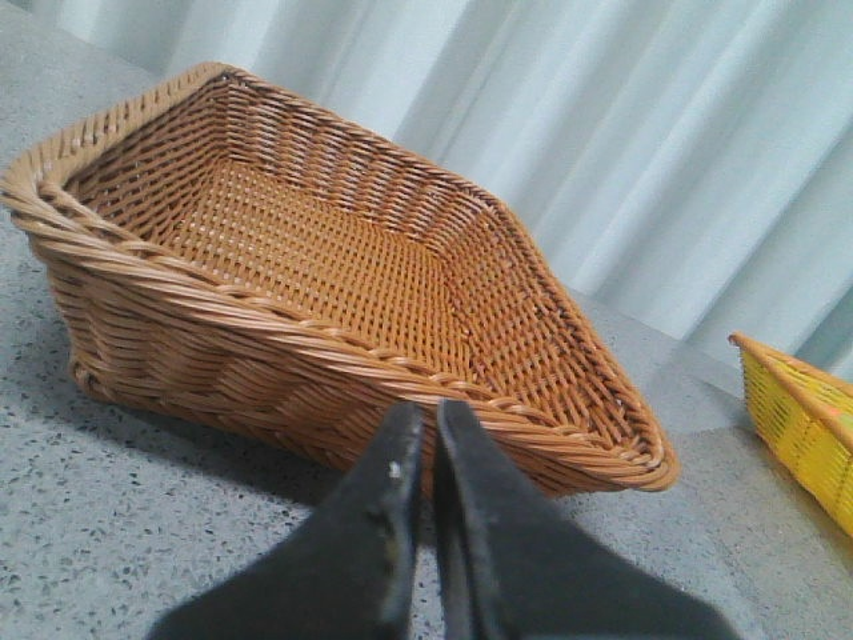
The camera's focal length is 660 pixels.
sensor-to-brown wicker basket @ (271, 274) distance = 32.7 centimeters.
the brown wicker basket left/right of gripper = Left.
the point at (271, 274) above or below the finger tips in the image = Above.
